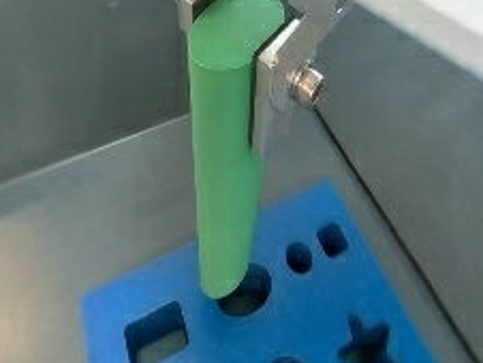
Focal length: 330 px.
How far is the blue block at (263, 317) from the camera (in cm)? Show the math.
True size ≈ 24.6 cm
Edges: (84, 317), (407, 317)
Size in the image = 407 - 84 = 323 px
Depth = focal length * true size / size in the image = 330 * 24.6 / 323 = 25.1 cm
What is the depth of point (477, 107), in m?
0.303
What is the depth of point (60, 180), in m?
0.366
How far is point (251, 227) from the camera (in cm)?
18.2
